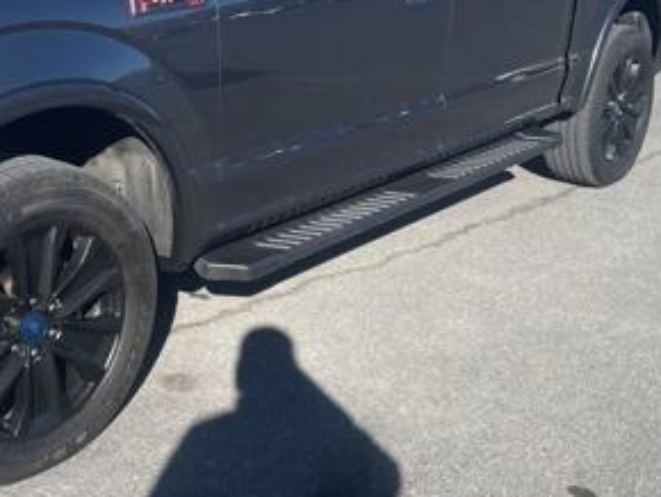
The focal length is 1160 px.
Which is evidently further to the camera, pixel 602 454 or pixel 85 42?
pixel 602 454

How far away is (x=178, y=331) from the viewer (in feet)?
13.4

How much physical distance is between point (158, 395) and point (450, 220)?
7.21ft

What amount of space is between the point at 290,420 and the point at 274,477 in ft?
1.10

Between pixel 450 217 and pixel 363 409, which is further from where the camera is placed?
pixel 450 217

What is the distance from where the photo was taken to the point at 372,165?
417 cm

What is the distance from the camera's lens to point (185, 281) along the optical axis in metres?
4.47

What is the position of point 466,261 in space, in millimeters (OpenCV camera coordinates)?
(559, 47, 4952)

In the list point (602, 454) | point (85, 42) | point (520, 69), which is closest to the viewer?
point (85, 42)

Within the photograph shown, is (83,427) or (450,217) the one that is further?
(450,217)

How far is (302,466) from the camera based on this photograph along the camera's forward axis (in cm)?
332

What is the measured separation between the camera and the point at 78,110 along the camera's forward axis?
302 centimetres

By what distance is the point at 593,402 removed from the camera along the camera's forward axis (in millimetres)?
3804

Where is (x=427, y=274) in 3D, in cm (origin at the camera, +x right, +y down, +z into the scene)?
(38, 10, 476)

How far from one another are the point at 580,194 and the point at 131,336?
327 cm

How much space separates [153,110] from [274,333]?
4.04 ft

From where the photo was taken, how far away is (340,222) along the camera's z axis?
3.98 m

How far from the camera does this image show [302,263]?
477cm

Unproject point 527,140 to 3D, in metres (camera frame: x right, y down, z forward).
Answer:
(0.87, -0.48, 5.25)

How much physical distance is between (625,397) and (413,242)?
1486mm

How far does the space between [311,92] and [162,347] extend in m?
1.01

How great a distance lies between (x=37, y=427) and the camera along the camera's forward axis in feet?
10.2

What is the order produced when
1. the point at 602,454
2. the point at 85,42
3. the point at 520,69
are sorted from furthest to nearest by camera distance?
the point at 520,69
the point at 602,454
the point at 85,42
